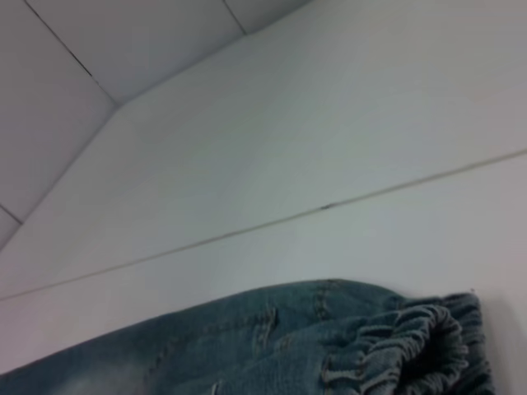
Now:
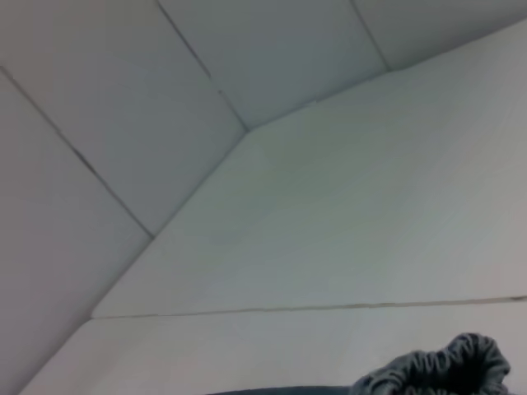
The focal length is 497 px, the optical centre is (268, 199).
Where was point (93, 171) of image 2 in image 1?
out of view
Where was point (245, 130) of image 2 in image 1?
[116, 106]
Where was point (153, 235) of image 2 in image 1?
[21, 222]
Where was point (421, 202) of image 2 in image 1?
[262, 145]
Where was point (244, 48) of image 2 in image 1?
[100, 21]
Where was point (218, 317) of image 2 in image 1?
[82, 280]
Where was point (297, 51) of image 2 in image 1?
[155, 20]
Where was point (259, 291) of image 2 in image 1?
[122, 249]
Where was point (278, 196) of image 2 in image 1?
[144, 162]
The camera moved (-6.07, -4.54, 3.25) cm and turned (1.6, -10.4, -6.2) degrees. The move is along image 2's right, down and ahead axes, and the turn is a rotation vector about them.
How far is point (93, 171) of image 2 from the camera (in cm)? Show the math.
Match in image 1: out of view, so can't triangulate
Depth by eye ≈ 91.5 cm
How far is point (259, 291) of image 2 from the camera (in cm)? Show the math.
Match in image 1: (122, 249)
Lens distortion: small
Corrected for the turn = (122, 249) rotated by (-1.6, 10.4, 6.2) degrees = (211, 250)
Parallax in x = 211 − 259 = -48 px
Pixels from centre = 211 − 268 = -57 px
Depth = (focal length × move right − pixels from centre × move ahead) / parallax = (497 × (-6.07) − (-57) × 3.25) / (-48) = (-3016.79 − (-185.25)) / (-48) = -2831.54 / (-48) = 59.0 cm
